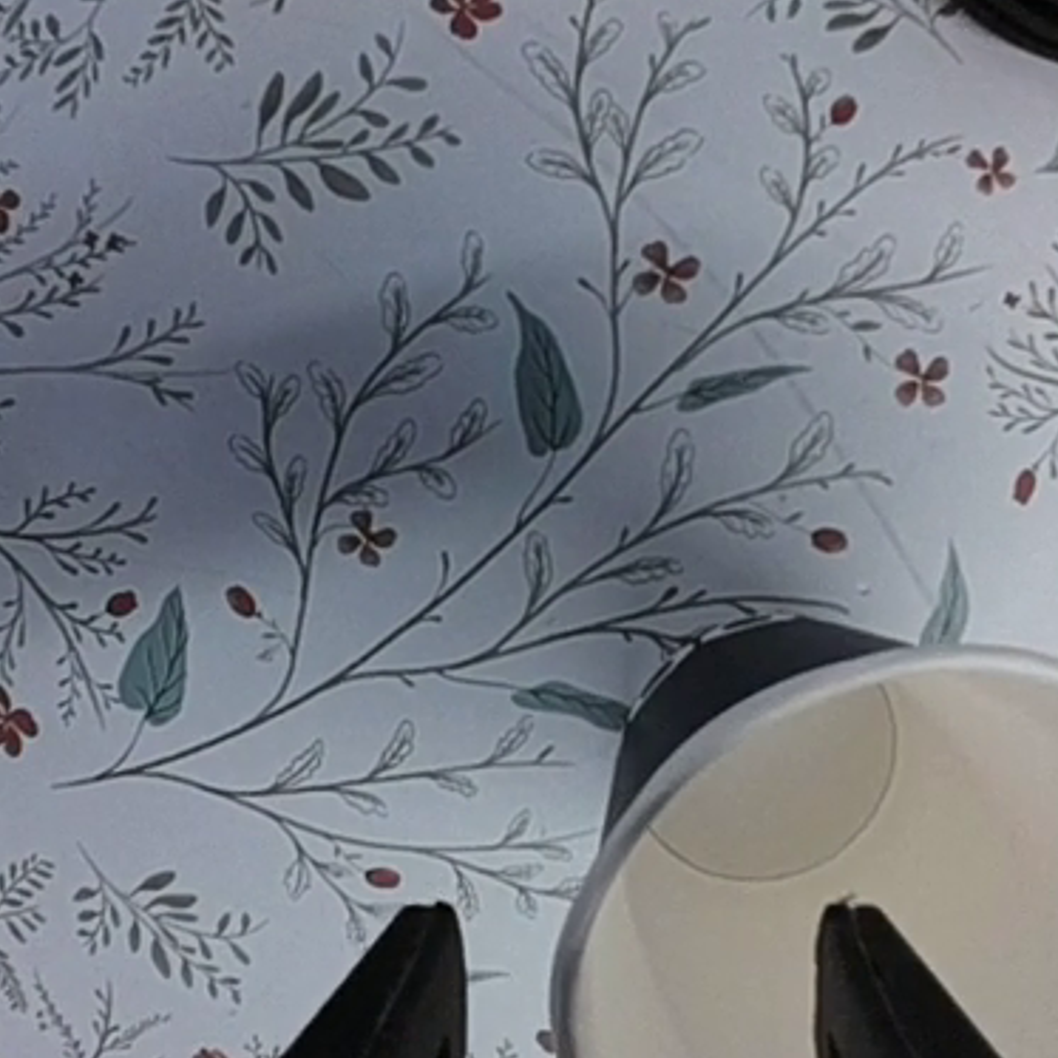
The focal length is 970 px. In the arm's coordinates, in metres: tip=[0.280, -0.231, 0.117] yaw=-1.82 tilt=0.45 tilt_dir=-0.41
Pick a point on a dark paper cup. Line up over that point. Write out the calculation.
Dark paper cup: at (982, 792)
Going straight down, the gripper lands at: (603, 696)
Gap right in the image ≈ 0.061 m
Gap up in the image ≈ -0.005 m
Image right, in the arm's axes = (cos(yaw), sin(yaw)) = (cos(-1.82), sin(-1.82)) = (-0.247, -0.969)
Image up, in the arm's axes = (-sin(yaw), cos(yaw)) = (0.969, -0.247)
Move = gap right · image right + gap up · image up = 0.061 · (-0.247, -0.969) + (-0.005) · (0.969, -0.247) = (-0.020, -0.058) m
Target = tip + move = (0.280, -0.231) + (-0.020, -0.058) = (0.260, -0.289) m
Distance to move = √((-0.020)² + (-0.058)²) = 0.061 m
Lined up already (within 0.02 m)? 0.061 ≥ 0.02, so no
